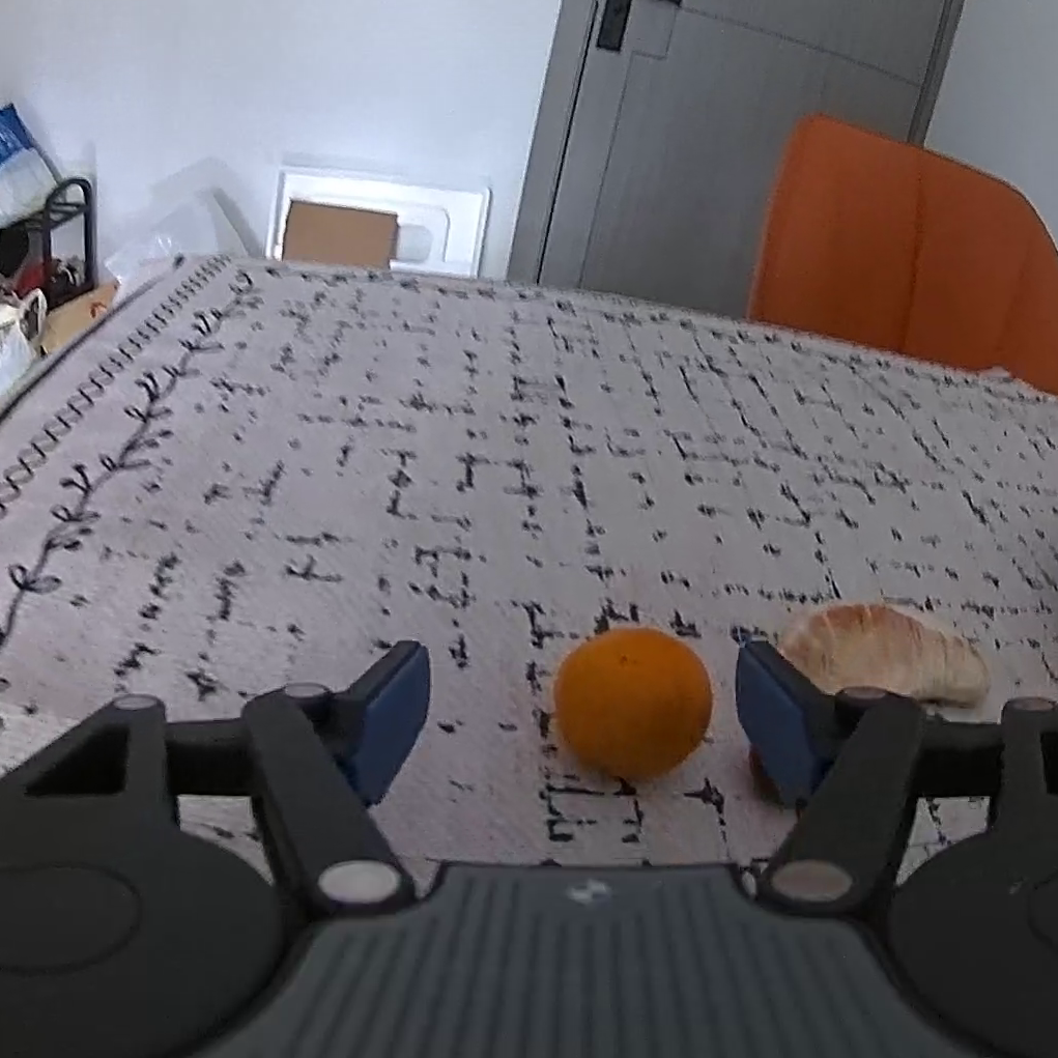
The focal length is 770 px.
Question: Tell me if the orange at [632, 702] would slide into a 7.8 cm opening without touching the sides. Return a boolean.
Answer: True

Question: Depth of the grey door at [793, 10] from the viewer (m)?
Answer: 1.399 m

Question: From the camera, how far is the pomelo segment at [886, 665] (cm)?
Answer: 21.7 cm

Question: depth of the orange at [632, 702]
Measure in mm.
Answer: 171 mm

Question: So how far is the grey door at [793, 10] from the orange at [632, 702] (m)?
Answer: 1.668 m

